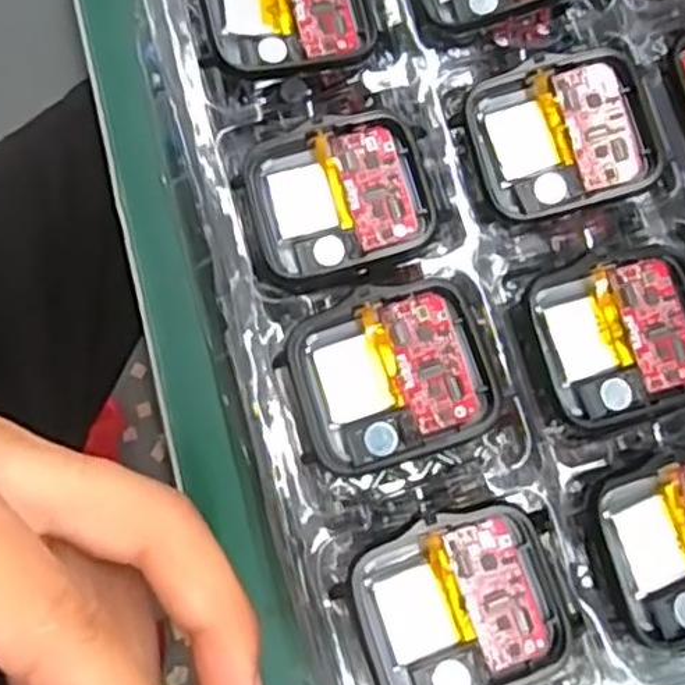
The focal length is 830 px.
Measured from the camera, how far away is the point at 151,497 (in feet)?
0.643

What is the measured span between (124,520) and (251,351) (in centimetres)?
4.7

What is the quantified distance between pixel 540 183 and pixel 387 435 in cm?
7.1

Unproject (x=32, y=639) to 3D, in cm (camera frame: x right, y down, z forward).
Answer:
(-5.9, 5.5, 16.5)

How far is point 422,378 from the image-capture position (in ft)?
0.624

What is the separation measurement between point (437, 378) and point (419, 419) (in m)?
0.010

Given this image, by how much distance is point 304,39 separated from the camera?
20.6 cm

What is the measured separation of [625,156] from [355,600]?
120mm

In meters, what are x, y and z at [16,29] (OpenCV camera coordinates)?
(-0.410, -0.391, 0.994)

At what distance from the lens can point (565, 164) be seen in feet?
0.655

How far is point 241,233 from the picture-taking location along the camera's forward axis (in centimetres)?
20.9

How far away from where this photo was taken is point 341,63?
20.6 centimetres

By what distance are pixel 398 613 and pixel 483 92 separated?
0.405 feet

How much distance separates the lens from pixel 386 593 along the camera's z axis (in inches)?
7.45

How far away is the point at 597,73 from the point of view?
197mm

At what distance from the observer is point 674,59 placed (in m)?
0.205

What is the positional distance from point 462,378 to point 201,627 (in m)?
0.081

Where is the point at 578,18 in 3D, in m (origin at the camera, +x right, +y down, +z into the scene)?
(0.063, -0.086, 0.212)
